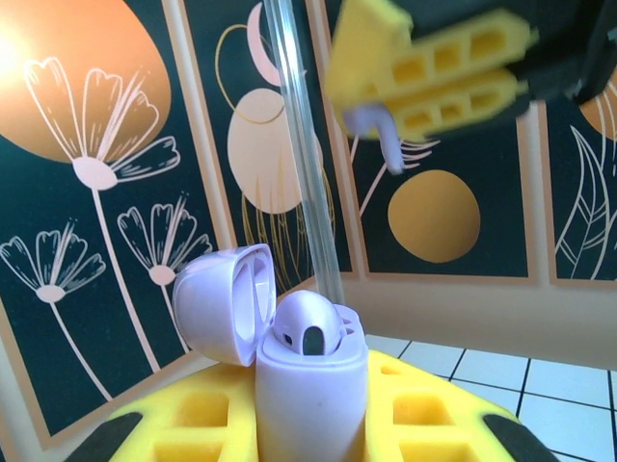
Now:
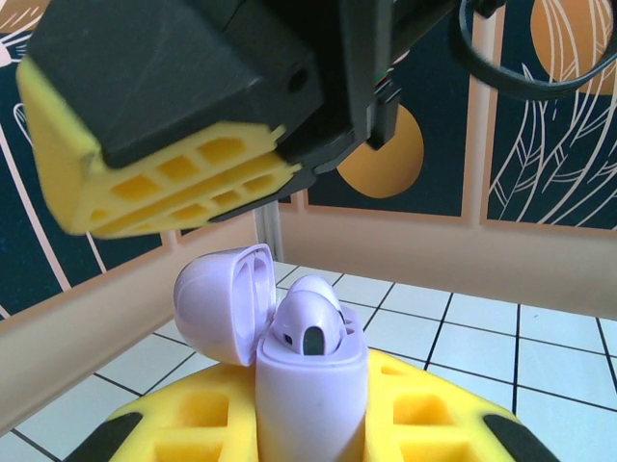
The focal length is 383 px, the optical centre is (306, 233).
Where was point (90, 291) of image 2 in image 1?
[175, 371]
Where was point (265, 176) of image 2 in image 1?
moved
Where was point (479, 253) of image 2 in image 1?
[554, 314]
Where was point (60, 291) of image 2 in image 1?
[151, 373]
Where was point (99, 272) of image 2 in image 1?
[183, 353]
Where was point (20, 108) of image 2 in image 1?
[123, 217]
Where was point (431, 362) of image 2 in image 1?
hidden
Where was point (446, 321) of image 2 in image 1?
[527, 392]
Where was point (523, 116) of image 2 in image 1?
[581, 174]
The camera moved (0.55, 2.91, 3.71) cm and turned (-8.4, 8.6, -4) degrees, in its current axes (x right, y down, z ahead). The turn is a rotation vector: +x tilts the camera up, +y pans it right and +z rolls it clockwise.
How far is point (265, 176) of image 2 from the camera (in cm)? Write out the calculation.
Same point in image 1: it moved, so can't triangulate
Depth ≈ 10.5 cm
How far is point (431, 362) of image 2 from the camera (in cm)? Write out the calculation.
Same point in image 1: hidden, so can't triangulate
Depth ≈ 48.7 cm
